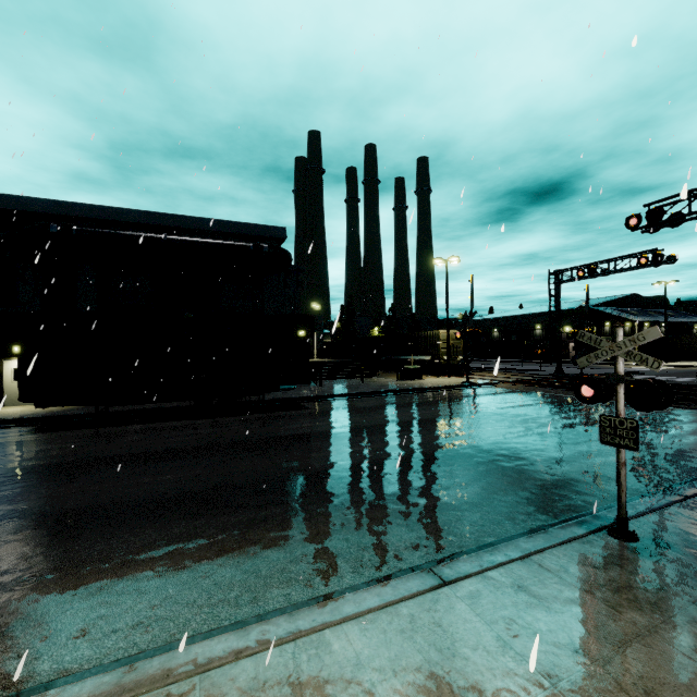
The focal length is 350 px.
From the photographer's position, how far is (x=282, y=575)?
177 inches

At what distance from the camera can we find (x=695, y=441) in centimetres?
1007

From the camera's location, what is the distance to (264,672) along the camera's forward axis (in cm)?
286

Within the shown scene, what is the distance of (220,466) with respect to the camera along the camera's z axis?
28.8ft

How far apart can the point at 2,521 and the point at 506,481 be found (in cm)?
953

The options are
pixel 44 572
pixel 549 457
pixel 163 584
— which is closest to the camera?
pixel 163 584

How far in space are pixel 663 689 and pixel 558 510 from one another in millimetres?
3687

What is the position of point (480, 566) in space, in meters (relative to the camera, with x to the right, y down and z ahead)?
(1.56, 2.58, 4.12)

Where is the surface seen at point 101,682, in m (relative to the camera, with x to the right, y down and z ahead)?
(-1.96, 2.66, 2.77)

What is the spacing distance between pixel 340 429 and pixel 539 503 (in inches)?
284

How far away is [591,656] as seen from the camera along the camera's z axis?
2.94 metres

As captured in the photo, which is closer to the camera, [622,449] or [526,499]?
[622,449]

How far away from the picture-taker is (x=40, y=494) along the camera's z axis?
285 inches

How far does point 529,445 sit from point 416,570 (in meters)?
7.06

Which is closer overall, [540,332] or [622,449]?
[622,449]

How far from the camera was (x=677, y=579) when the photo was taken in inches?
152

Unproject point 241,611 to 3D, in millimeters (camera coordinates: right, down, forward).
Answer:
(-1196, 2932, 3885)

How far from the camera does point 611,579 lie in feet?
12.7

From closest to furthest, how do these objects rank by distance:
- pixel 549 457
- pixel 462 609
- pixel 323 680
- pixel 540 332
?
1. pixel 323 680
2. pixel 462 609
3. pixel 549 457
4. pixel 540 332

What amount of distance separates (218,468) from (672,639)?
8227 millimetres

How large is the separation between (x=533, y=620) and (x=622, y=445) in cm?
268

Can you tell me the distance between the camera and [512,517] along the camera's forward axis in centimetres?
586
